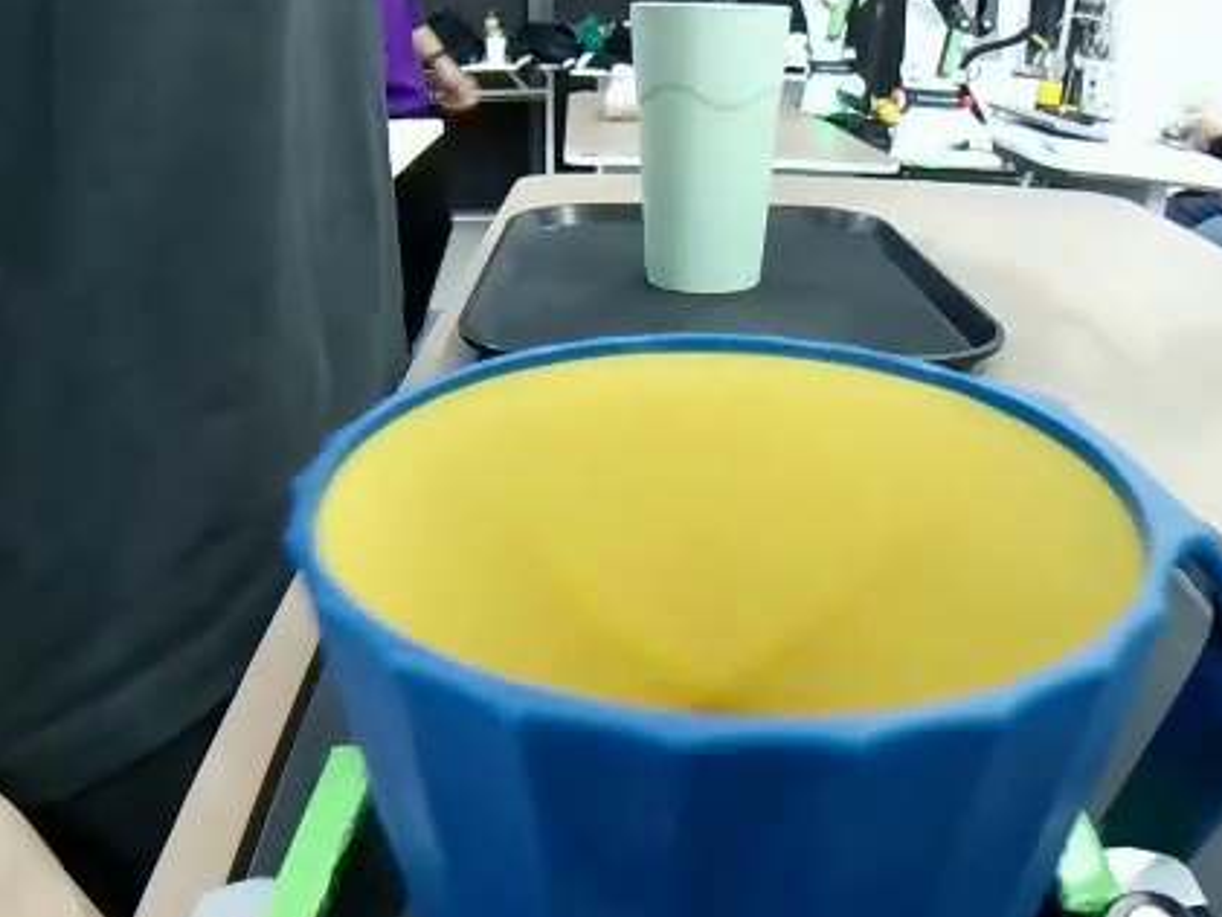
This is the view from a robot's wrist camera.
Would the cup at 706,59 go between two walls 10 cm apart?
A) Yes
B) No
A

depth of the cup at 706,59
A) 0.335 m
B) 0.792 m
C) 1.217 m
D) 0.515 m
D

